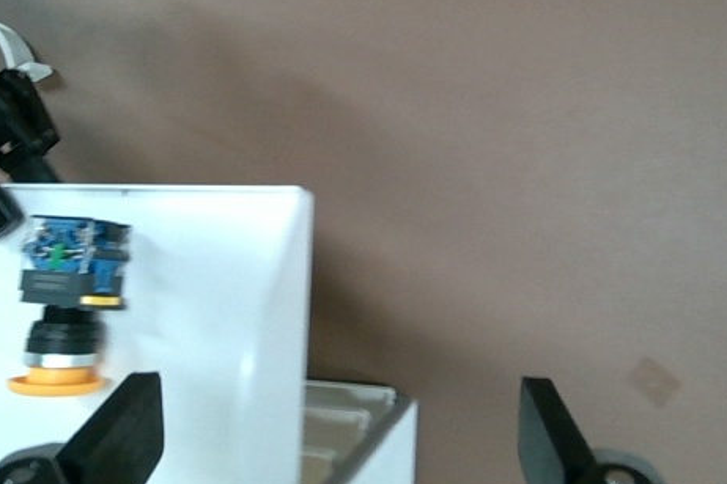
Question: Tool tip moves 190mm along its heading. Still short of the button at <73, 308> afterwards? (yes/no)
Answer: no

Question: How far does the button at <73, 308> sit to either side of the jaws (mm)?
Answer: Approximately 130mm left.

